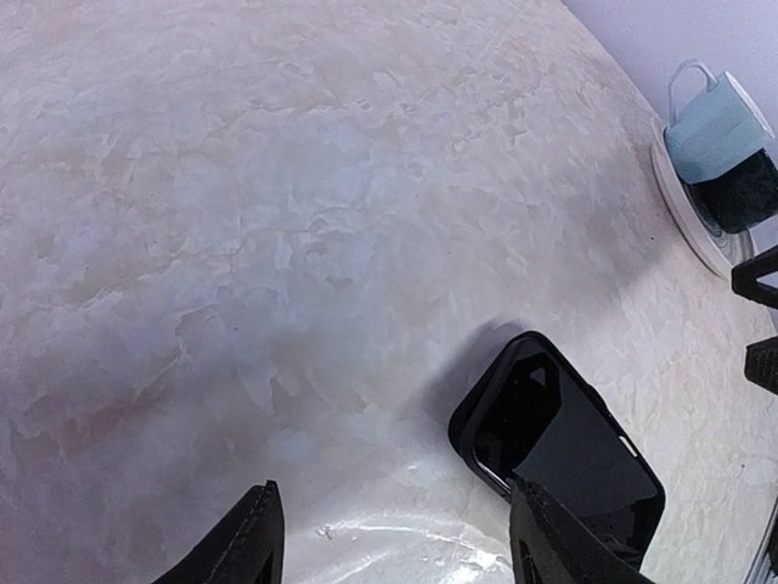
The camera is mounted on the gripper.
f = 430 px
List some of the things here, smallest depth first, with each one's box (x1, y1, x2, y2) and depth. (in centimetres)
- light blue mug: [665, 60, 774, 184], 28.9 cm
- white plate: [652, 119, 754, 280], 31.1 cm
- black cup: [687, 150, 778, 234], 32.7 cm

